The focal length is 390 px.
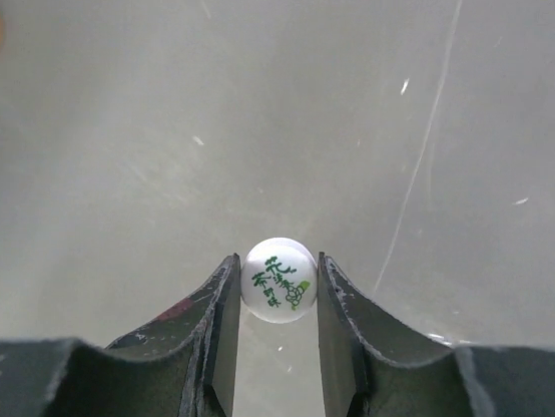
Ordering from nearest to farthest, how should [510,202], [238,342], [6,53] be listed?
[238,342]
[510,202]
[6,53]

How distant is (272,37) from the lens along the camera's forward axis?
0.310m

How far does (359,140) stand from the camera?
0.955ft

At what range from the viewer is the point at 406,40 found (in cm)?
29.0

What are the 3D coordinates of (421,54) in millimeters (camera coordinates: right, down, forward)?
(107, -114, 287)

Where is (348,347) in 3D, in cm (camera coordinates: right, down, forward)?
(1.3, 2.5, 6.9)

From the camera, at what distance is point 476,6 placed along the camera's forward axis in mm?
282

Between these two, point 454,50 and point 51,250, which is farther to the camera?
point 51,250

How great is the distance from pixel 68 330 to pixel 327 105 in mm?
276

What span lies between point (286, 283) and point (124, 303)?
0.729 feet

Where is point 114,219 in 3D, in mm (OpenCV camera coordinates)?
(-133, 9, 325)

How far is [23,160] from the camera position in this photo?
0.346 meters

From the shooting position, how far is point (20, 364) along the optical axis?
0.110 ft

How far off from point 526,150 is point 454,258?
9.1cm

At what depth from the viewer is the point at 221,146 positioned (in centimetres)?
31.1

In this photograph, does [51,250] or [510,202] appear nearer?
[510,202]

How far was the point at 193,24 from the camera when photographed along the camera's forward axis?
324mm

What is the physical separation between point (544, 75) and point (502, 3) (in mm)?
62

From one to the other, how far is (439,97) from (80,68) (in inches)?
11.66

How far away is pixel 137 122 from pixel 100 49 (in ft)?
0.248

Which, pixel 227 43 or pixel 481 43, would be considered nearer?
pixel 481 43

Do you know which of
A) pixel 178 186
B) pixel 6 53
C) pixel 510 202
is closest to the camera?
pixel 510 202

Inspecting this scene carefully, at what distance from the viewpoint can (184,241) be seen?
311mm
